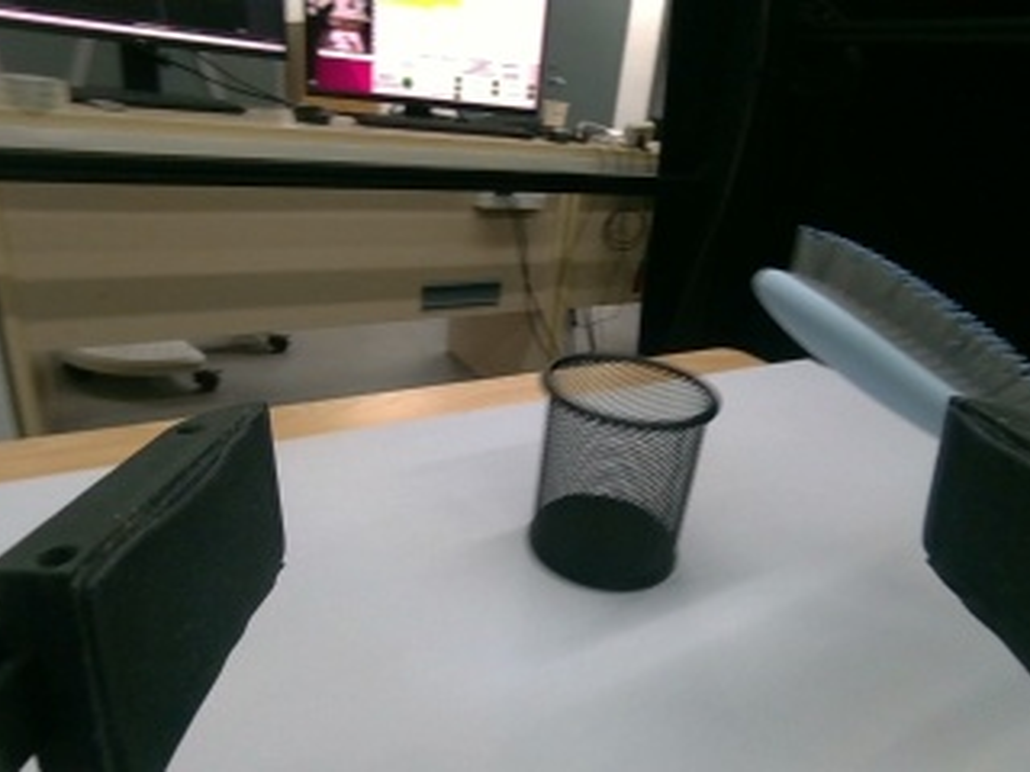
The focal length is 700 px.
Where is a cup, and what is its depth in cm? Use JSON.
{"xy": [590, 468], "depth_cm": 32.9}
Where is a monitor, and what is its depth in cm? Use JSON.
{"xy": [420, 56], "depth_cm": 171.9}
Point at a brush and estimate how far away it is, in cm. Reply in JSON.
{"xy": [870, 320], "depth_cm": 26.3}
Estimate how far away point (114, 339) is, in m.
1.34
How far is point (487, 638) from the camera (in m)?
0.31
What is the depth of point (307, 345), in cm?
226.2
